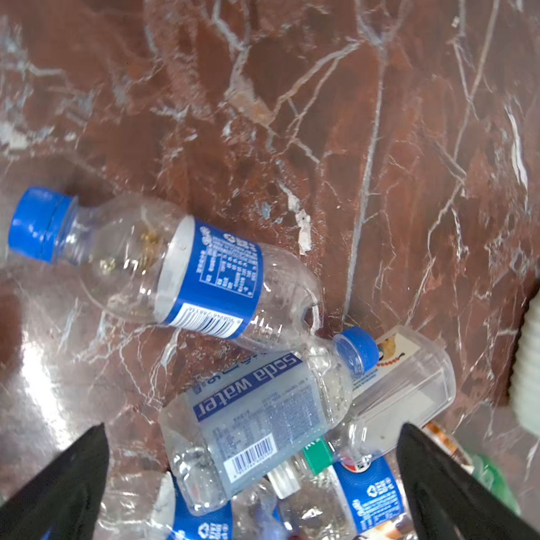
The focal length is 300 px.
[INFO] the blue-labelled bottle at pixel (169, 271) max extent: 0.161 m.
